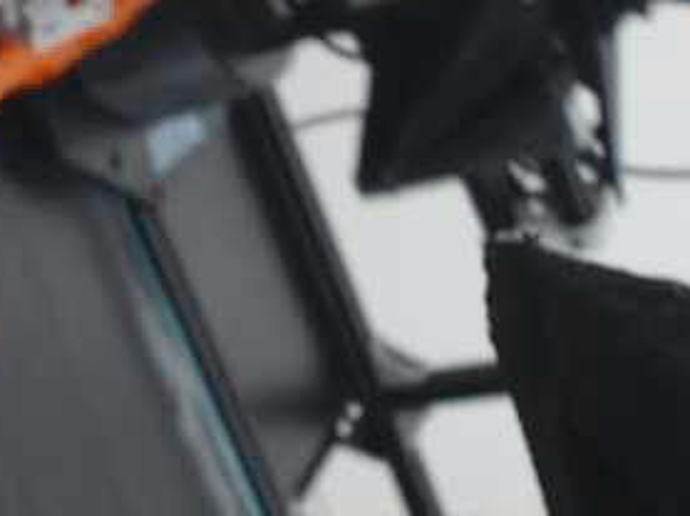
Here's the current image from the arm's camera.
[request] What's the range from the camera to the surface at <112, 157> (cm)?
[reply] 78.0
[request] Can you tell how far the surface at <202, 130> is from the camera (cm)?
[reply] 84.3
[request] What's the depth to the surface at <517, 33> (cm)?
[reply] 45.8
[request] The surface at <26, 1> to the surface at <517, 33>, how far (cm)?
[reply] 16.8
[request] Estimate the distance that separates the surface at <276, 403> and the surface at <539, 418>. Use cm.
[reply] 78.0
[request] Find which of the surface at <276, 403> and the surface at <26, 1> lies farther from the camera.
[reply] surface at <276, 403>
[request] Okay, the surface at <539, 418> versus the surface at <688, 442>: which one's closer to the camera?
[reply] surface at <688, 442>
